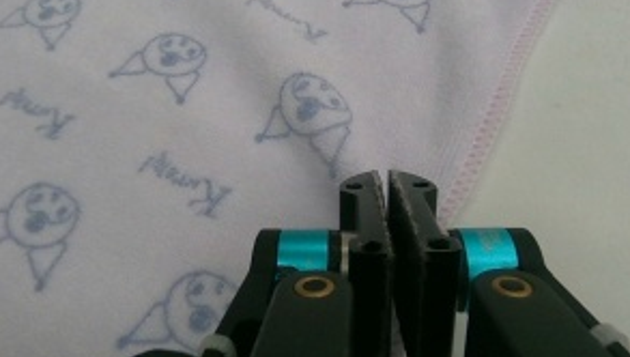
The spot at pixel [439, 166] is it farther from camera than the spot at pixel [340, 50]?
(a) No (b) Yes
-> (a) No
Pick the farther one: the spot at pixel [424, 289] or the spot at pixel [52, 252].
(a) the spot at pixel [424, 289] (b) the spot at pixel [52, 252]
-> (b) the spot at pixel [52, 252]
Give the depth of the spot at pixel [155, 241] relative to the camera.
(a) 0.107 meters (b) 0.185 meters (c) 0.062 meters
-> (a) 0.107 meters
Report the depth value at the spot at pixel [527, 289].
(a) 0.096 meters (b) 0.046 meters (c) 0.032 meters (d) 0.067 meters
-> (d) 0.067 meters
